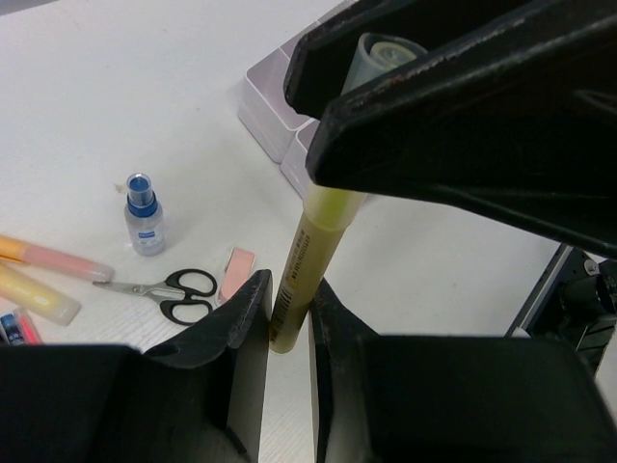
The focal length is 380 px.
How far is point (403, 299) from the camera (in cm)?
46.6
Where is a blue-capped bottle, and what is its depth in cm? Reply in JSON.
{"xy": [142, 211], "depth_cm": 30.3}
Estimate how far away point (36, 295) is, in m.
0.335
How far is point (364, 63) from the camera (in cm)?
6.0
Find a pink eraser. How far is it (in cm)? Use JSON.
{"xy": [238, 269], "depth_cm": 37.8}
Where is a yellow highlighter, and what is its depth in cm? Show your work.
Location: (31, 294)
Endpoints: (29, 308), (41, 283)
Size in the image = √((41 - 29)² + (308 - 283)²) = 28 px
True size ≈ 2.4 cm
Distance = focal length · true size / size in the image = 380 · 2.4 / 28 = 32.6 cm
